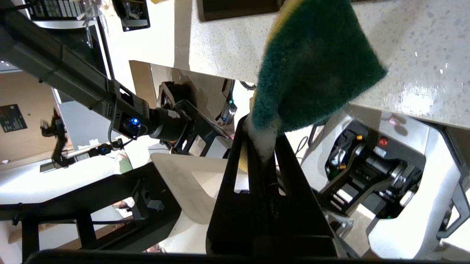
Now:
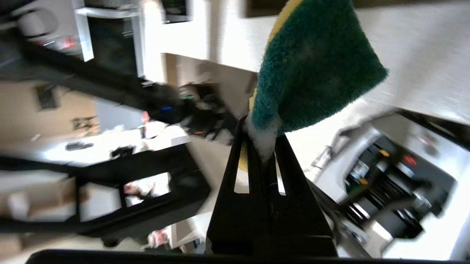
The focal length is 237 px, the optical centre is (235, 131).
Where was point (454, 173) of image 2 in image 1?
[423, 149]
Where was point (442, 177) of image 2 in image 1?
[414, 155]
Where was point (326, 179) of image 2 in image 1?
[307, 168]
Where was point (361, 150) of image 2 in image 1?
[337, 137]
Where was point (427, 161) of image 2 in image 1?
[398, 141]
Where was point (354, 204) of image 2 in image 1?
[336, 189]
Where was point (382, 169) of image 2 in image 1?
[358, 153]
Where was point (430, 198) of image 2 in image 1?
[405, 176]
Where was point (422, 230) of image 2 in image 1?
[402, 208]
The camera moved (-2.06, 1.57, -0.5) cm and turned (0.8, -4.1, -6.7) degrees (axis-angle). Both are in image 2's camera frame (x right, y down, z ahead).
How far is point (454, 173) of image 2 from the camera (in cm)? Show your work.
Match in image 1: (423, 149)
Lens distortion: small
Without the rotation = (423, 149) rotated by (-0.8, 4.1, 6.7) degrees = (449, 178)
Parallax in x = 449 - 454 = -5 px, too small to triangulate
Estimated depth ≈ 69.4 cm
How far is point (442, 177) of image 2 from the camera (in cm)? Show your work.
Match in image 1: (414, 155)
Lens distortion: small
Without the rotation = (414, 155) rotated by (-0.8, 4.1, 6.7) degrees = (438, 183)
Parallax in y = 183 - 177 = 6 px, too small to triangulate
Estimated depth ≈ 72.3 cm
